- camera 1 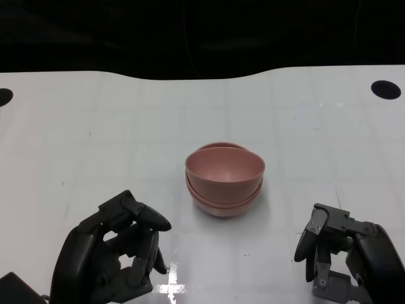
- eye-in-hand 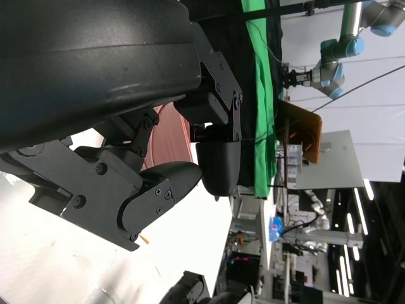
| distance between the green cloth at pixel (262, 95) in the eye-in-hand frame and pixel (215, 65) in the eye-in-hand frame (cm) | 98.0 |
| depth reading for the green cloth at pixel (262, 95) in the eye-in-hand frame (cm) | 105.4 |
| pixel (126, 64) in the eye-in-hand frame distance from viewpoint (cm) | 6.8 |
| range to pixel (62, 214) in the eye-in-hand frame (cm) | 7.6 |
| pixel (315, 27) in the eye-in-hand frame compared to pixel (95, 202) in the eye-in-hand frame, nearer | pixel (95, 202) in the eye-in-hand frame |
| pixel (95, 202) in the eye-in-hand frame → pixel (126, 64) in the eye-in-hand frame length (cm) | 4.8 |
